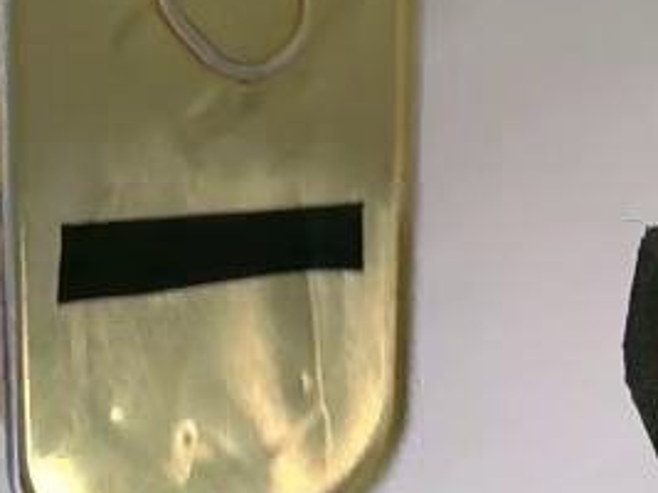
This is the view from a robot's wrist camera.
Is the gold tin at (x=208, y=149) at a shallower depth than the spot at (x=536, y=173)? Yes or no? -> Yes
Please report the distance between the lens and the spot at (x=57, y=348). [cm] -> 11.0 cm.
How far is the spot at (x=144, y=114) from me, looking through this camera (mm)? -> It's about 108 mm away.
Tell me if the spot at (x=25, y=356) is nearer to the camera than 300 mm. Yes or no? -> Yes
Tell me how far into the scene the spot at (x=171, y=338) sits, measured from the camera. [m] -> It's roughly 0.115 m from the lens.
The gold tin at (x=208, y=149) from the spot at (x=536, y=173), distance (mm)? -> That's roughly 107 mm.
